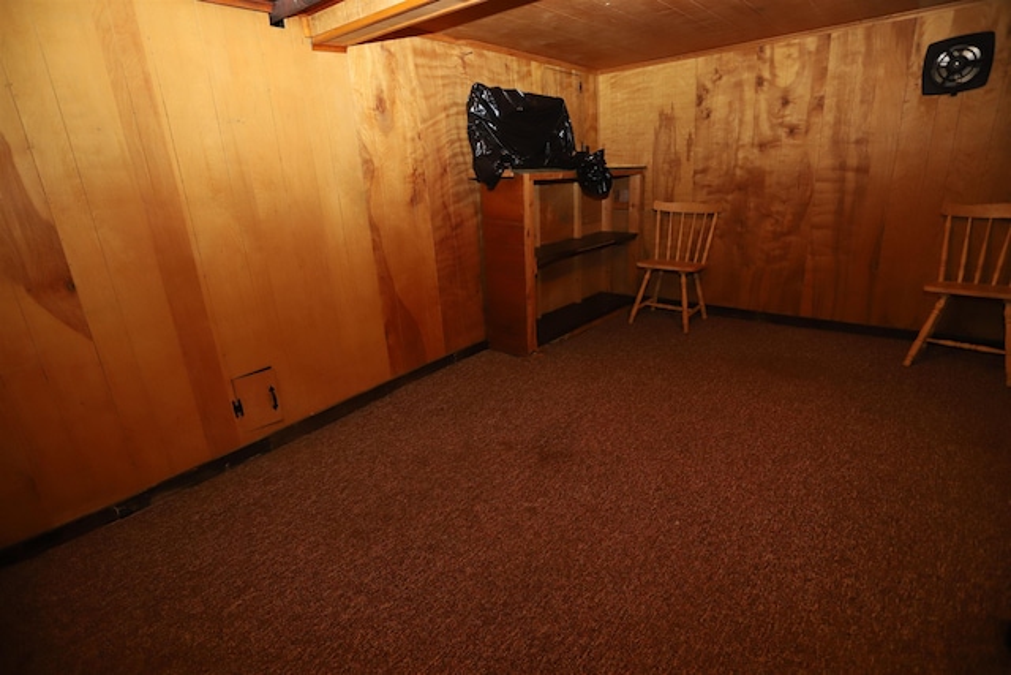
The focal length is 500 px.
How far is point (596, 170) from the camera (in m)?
3.24
